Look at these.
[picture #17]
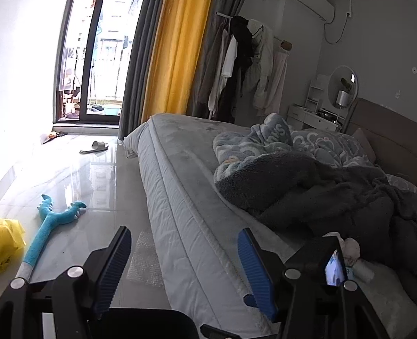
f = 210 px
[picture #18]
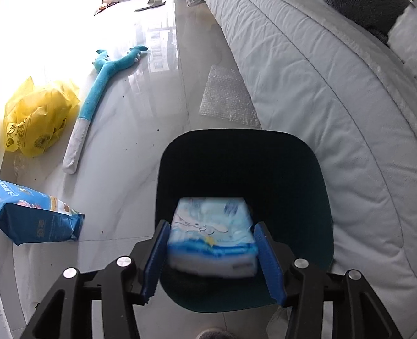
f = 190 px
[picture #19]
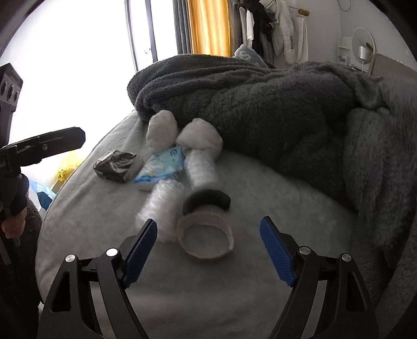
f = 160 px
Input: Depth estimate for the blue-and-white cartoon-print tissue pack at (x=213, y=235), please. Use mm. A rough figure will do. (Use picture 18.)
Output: About 106 millimeters from the camera.
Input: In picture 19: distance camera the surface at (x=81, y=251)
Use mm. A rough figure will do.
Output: That's 123 millimeters.
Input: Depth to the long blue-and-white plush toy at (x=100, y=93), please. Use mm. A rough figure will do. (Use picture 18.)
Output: It's 604 millimeters away.
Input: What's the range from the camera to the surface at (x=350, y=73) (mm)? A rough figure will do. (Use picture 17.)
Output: 1953 millimeters from the camera.
